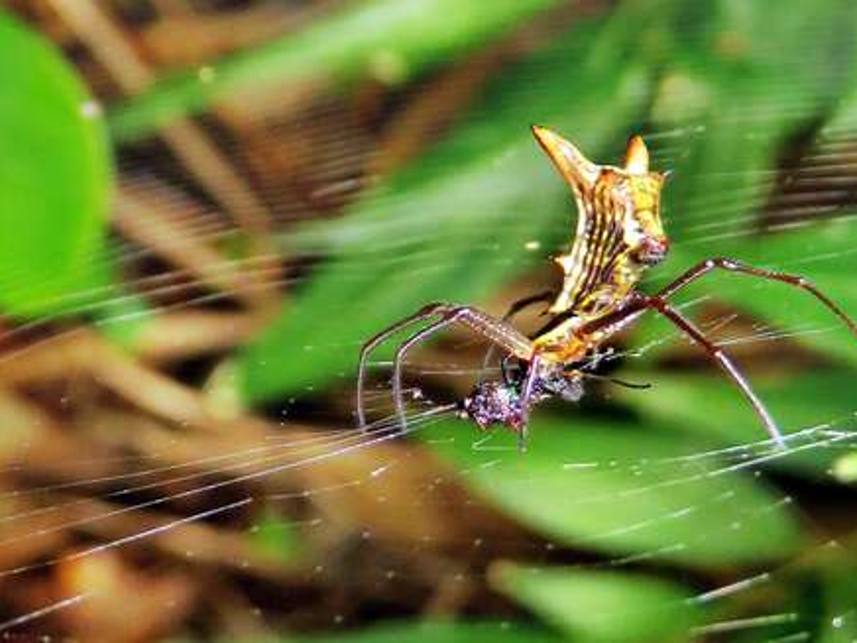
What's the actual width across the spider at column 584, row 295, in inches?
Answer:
0.7 inches or so.
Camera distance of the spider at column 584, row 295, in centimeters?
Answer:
I'd estimate 6.8 centimeters.
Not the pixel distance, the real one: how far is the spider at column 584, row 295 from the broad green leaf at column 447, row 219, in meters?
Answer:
It comes to 0.025 meters.
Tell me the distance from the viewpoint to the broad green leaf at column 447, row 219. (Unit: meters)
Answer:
About 0.092 meters.
